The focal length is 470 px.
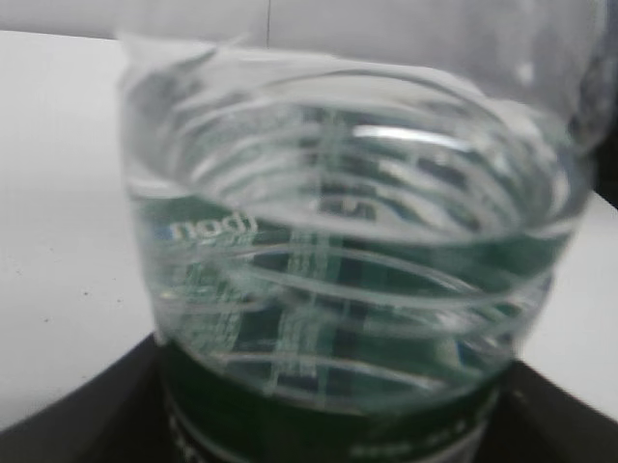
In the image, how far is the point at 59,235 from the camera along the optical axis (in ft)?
0.54

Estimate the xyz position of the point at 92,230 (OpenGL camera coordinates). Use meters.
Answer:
(-0.078, -0.004, -0.170)

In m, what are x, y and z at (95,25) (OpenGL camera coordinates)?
(-0.160, 0.143, -0.353)

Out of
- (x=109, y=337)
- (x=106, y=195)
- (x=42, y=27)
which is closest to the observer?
(x=109, y=337)

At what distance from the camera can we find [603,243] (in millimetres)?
241

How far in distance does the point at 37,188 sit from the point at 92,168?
0.03 metres

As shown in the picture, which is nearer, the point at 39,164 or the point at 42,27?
the point at 39,164

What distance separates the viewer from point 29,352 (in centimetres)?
12.5

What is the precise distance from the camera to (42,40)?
12.11 inches

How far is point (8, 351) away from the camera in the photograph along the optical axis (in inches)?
4.85

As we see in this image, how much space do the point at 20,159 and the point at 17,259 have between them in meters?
0.06

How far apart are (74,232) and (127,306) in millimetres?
40

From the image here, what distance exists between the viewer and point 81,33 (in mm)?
354

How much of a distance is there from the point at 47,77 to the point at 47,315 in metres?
0.18

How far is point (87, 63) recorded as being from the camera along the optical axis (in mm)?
293

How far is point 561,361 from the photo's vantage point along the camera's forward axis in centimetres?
16.2

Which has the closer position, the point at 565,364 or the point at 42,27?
the point at 565,364

